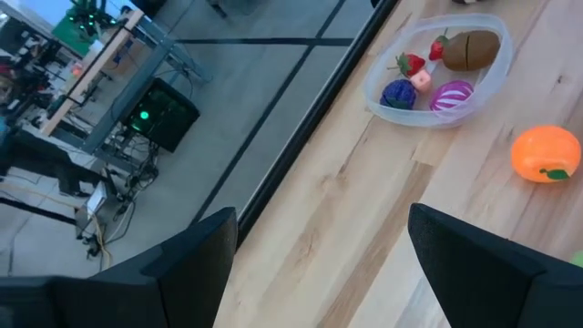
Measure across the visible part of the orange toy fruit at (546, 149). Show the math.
Real size ≈ 5.5 cm
Opposite edges: (546, 126), (546, 182)
Size in the image = 182 - 126 = 56 px
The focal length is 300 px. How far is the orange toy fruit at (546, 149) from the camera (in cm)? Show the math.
Distance = focal length · real size / size in the image = 300 · 5.5 / 56 = 29.5 cm
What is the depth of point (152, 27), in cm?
260.3
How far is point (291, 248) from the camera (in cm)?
44.0
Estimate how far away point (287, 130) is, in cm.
192.5
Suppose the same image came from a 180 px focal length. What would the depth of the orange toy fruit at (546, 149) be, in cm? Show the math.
Distance = focal length · real size / size in the image = 180 · 5.5 / 56 = 17.7 cm
